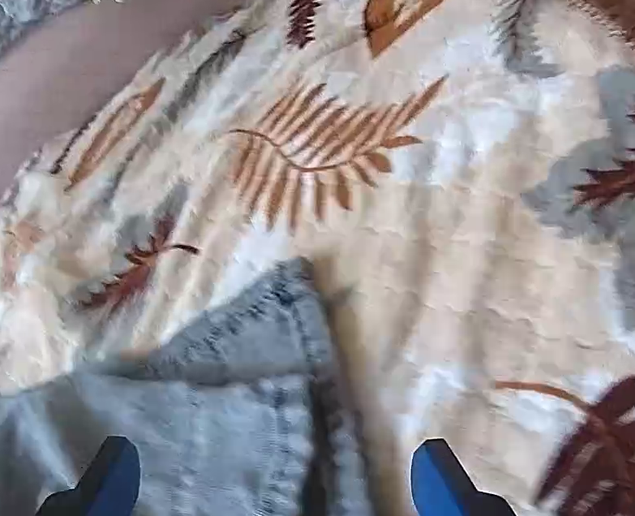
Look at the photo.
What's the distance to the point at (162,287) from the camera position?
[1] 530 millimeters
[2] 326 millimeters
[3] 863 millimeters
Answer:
[2] 326 millimeters
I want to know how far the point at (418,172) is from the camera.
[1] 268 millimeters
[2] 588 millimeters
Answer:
[1] 268 millimeters
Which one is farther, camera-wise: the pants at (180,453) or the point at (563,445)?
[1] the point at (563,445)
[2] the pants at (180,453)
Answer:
[2] the pants at (180,453)
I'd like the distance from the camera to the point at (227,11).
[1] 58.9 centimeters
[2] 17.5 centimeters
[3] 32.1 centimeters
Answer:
[1] 58.9 centimeters
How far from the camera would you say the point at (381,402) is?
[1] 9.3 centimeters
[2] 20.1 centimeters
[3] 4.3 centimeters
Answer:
[2] 20.1 centimeters
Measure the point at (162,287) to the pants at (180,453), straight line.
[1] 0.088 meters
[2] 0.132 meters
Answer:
[2] 0.132 meters
